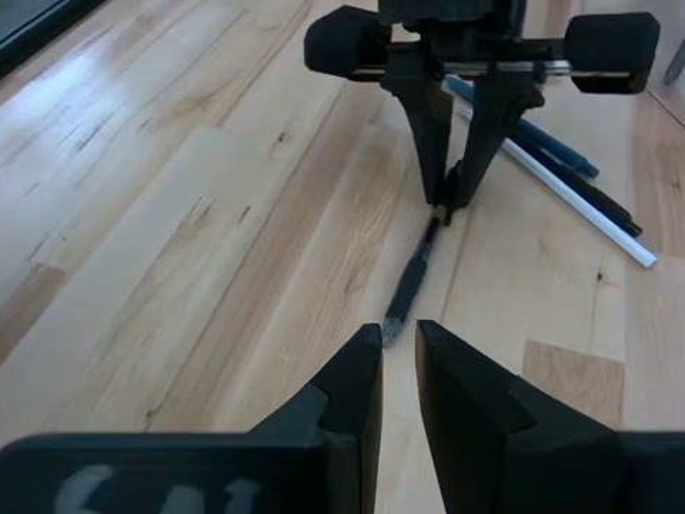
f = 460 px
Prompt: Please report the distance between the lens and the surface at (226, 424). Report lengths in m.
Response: 0.220 m.

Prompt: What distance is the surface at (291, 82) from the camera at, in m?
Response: 0.392 m.

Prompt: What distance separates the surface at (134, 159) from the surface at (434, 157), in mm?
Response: 223 mm.

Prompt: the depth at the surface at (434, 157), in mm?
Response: 280 mm.

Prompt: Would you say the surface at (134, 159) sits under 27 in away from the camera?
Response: Yes.

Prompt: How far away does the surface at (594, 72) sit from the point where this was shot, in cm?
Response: 22.0 cm.

